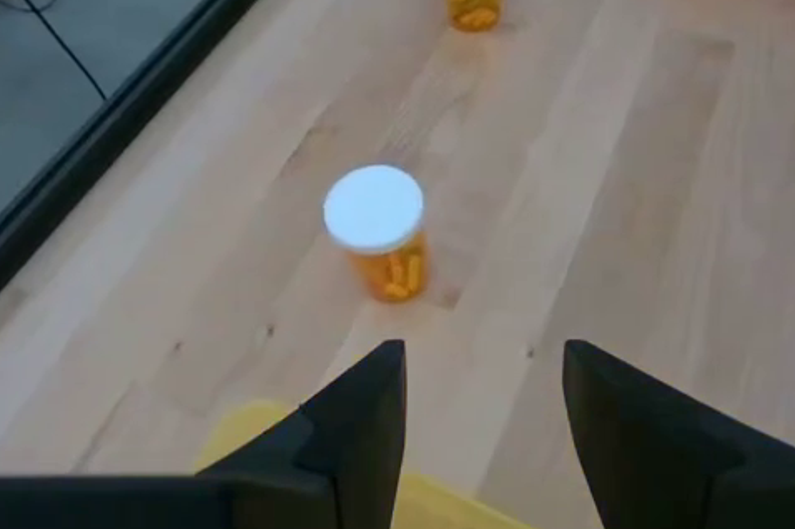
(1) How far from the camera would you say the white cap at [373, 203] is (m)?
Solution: approx. 0.24m
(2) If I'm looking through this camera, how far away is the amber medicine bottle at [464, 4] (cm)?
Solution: approx. 37cm
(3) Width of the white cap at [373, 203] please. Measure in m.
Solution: approx. 0.04m
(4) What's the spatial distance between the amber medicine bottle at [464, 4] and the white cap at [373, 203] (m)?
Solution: approx. 0.20m
